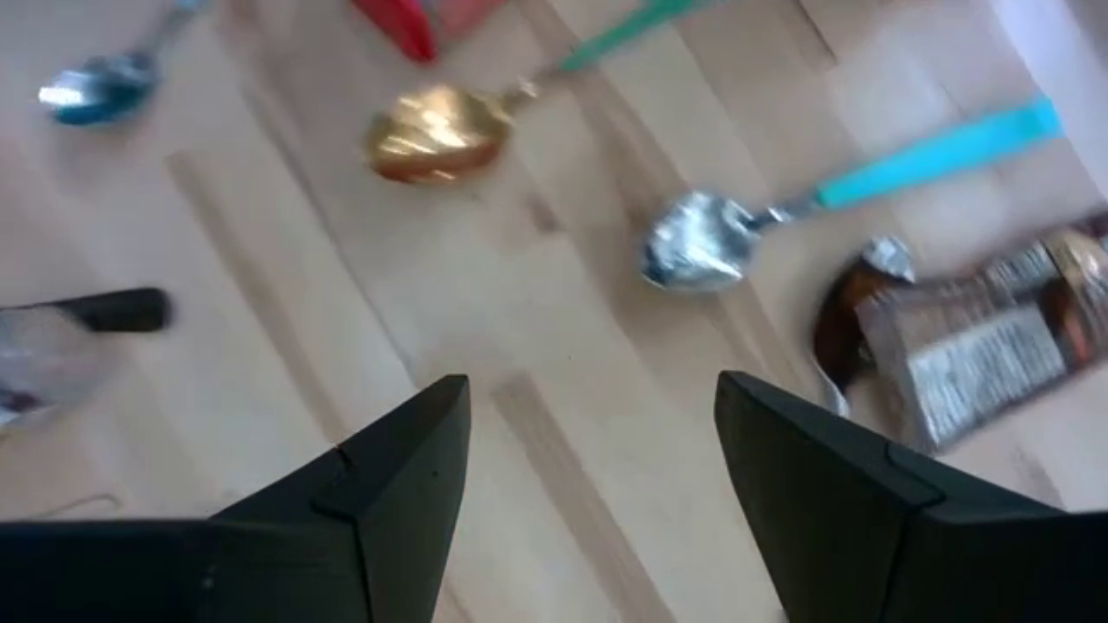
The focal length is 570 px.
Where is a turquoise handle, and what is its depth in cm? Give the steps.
Position in the image: (991, 139)
Endpoints: (819, 204), (1056, 114)
Apparent size = sqrt((1056 - 819)^2 + (204 - 114)^2) = 254 px
True size: about 11.0 cm
Distance from the camera = focal length * true size / apparent size = 570 * 11.0 / 254 = 24.7 cm
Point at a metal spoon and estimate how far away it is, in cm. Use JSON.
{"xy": [698, 250], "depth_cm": 22.9}
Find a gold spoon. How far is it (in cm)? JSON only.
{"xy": [437, 139], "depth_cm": 21.6}
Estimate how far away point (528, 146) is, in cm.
24.3
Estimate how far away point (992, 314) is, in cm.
23.5
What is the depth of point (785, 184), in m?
0.246
